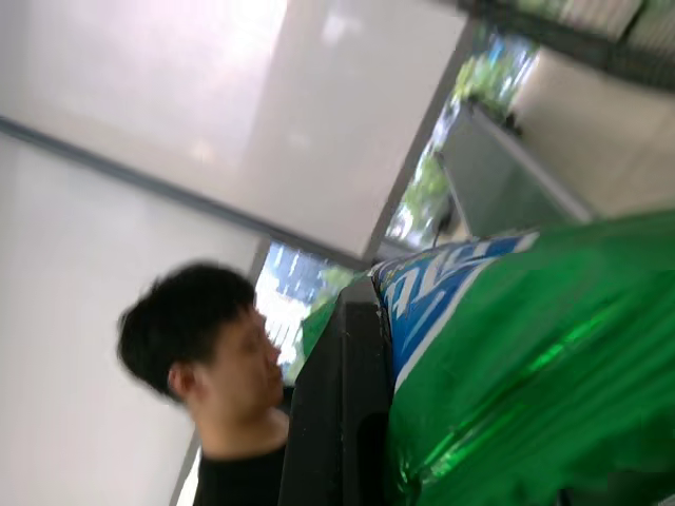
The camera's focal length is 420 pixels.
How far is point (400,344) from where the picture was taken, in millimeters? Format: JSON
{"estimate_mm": 68}
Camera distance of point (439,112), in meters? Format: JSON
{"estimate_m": 0.898}
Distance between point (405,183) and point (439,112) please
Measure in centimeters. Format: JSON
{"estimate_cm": 17.2}
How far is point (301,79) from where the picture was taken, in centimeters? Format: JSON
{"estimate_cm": 89.0}
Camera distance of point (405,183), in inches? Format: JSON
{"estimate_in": 38.0}
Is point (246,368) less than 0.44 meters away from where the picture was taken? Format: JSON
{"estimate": false}
